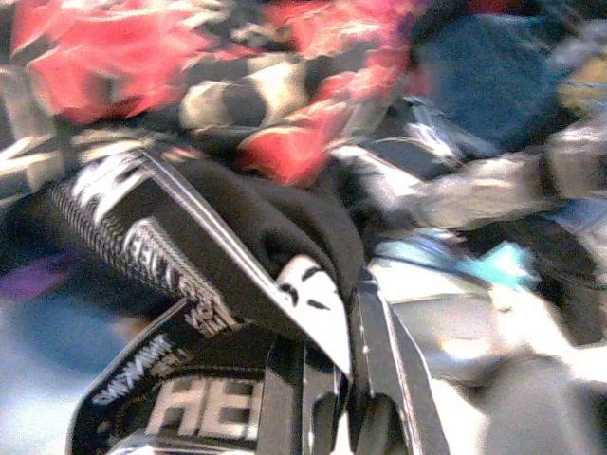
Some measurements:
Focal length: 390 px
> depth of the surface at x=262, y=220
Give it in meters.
Approximately 0.084 meters.
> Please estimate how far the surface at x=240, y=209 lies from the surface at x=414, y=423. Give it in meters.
0.053 meters or so.
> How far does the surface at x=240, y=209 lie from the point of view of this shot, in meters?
That's 0.085 meters.
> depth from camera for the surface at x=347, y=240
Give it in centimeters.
Depth: 9.3 centimeters.
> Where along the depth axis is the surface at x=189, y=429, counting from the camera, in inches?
That's 3.4 inches.
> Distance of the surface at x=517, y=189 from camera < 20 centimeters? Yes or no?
no
